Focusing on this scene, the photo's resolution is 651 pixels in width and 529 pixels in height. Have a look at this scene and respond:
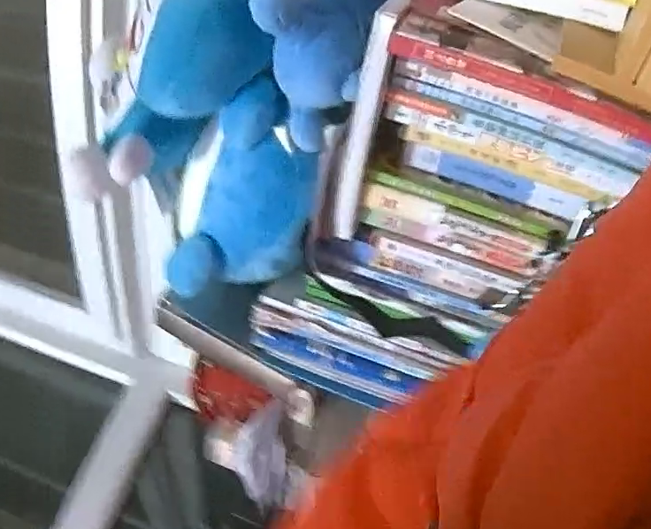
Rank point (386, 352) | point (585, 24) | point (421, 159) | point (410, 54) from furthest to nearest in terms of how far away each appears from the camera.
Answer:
point (386, 352) > point (421, 159) > point (410, 54) > point (585, 24)

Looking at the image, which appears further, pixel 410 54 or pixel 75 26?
pixel 75 26

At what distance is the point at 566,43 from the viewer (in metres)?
0.354

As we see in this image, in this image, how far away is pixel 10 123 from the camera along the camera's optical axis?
863mm

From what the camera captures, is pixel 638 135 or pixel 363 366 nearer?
pixel 638 135

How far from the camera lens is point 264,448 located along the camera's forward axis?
1.983ft

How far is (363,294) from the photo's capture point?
21.45 inches

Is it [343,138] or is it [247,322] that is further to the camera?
[247,322]

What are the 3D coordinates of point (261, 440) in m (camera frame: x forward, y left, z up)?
(0.604, 0.063, -0.160)

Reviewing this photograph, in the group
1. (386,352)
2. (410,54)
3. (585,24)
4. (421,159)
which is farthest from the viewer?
(386,352)

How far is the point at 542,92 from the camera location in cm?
38.8

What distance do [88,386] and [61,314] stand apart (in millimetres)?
121

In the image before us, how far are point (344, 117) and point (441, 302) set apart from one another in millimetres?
166

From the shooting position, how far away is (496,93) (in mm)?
418

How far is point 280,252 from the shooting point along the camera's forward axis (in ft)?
1.777

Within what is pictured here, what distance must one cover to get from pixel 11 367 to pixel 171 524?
38.7 cm

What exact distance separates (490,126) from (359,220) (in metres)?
0.131

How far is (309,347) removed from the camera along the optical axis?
1.908 feet

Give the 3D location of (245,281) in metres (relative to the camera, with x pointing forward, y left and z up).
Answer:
(0.565, 0.068, -0.013)

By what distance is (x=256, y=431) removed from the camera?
604 millimetres

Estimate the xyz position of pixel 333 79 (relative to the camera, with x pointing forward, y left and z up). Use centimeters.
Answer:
(44.5, -0.1, 12.7)

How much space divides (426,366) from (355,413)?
0.095m

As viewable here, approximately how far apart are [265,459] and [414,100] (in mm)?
350
